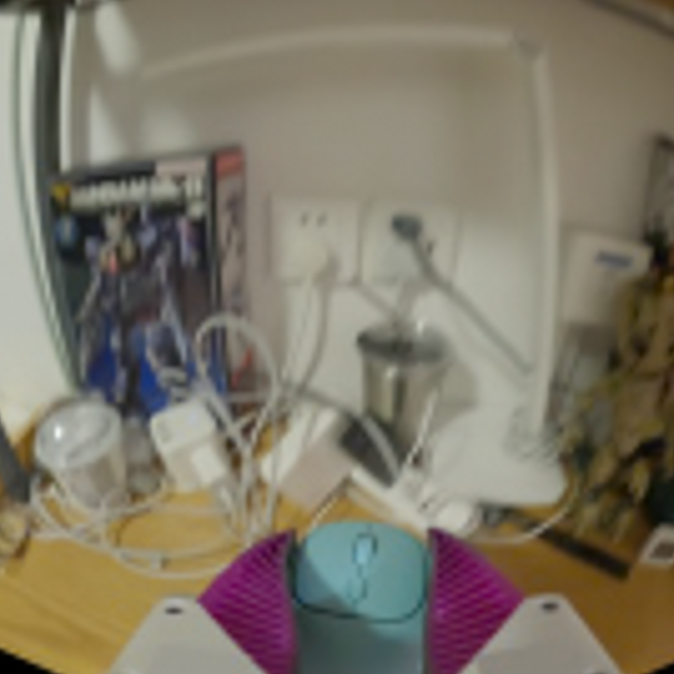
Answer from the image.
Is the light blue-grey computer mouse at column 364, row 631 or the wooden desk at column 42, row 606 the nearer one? the light blue-grey computer mouse
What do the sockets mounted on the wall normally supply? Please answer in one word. Electricity
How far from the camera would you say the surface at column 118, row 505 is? 0.33 m
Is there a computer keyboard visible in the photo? No, there is no computer keyboard visible in the photo.
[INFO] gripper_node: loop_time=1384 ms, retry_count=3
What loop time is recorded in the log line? 1384 ms
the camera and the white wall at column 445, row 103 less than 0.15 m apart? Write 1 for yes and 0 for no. 0
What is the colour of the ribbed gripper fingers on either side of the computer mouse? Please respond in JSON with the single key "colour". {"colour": "magenta"}
